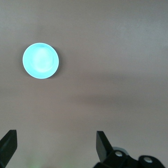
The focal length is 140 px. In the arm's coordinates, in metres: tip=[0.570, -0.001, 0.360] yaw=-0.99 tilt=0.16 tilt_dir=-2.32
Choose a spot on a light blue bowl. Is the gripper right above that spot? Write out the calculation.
Light blue bowl: pixel (40, 60)
Going straight down, the gripper lands at: (59, 74)
Error right in the image ≈ -0.065 m
Error up in the image ≈ 0.054 m
Image right, in the arm's axes = (cos(yaw), sin(yaw)) = (cos(-0.99), sin(-0.99)) = (0.549, -0.836)
Image up, in the arm's axes = (-sin(yaw), cos(yaw)) = (0.836, 0.549)
Move = error right * image right + error up * image up = -0.065 * (0.549, -0.836) + 0.054 * (0.836, 0.549) = (0.009, 0.084) m
Goal = tip + move = (0.570, -0.001) + (0.009, 0.084) = (0.579, 0.083) m
Length of the move = sqrt(0.009^2 + 0.084^2) = 0.084 m
Lined up (within 0.02 m)? 0.084 >= 0.02, so no
